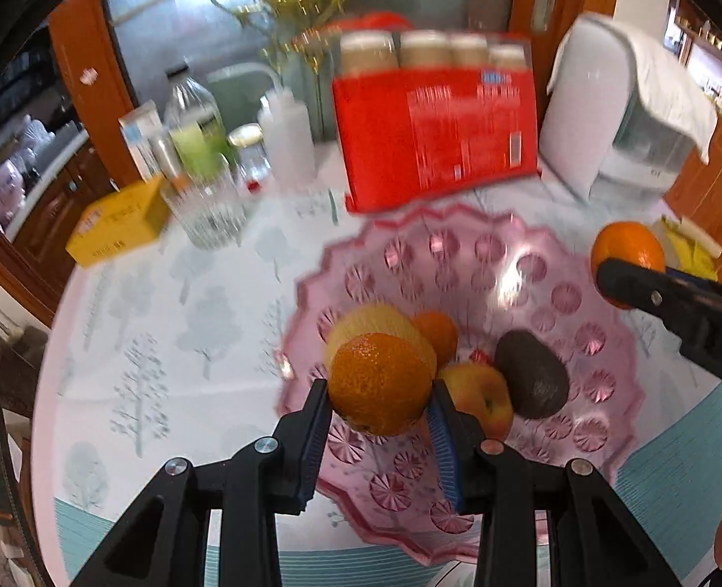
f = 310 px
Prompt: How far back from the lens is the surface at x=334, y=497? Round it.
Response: 14 cm

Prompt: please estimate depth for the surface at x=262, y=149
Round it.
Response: 38 cm

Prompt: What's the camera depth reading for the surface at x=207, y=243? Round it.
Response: 33 cm

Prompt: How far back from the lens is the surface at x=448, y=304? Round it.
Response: 27 cm

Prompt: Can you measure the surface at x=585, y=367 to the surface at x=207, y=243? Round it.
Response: 41 cm

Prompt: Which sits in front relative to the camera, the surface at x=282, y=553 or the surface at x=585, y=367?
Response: The surface at x=282, y=553

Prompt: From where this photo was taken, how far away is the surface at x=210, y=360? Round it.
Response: 26 cm

